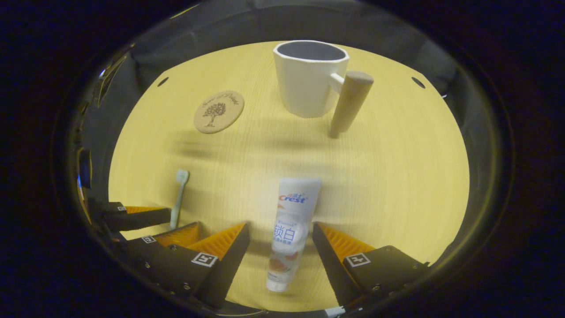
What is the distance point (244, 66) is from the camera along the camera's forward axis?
0.759 ft

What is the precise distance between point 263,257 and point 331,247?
94 millimetres

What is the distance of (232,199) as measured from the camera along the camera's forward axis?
0.161 m

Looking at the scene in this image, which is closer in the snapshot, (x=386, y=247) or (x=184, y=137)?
(x=386, y=247)

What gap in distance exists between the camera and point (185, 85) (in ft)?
0.780

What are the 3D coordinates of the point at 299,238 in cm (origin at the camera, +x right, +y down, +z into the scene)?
(1.5, 7.7, 11.1)

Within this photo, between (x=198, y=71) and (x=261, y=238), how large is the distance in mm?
446

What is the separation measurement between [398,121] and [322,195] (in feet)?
0.613

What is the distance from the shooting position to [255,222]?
151mm

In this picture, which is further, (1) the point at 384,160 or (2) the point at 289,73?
(1) the point at 384,160

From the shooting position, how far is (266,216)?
0.152m

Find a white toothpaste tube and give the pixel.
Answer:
(291, 225)

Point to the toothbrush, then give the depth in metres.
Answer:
[180, 194], 0.165 metres

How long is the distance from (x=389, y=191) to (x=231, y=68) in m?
0.387

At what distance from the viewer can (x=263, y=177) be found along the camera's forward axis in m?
0.165

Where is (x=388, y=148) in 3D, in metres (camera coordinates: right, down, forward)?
(0.146, -0.023, 0.157)

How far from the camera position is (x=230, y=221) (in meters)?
0.153

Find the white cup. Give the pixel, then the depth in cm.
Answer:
(309,79), 11.2 cm

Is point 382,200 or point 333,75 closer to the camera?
point 333,75

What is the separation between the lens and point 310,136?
0.173 meters
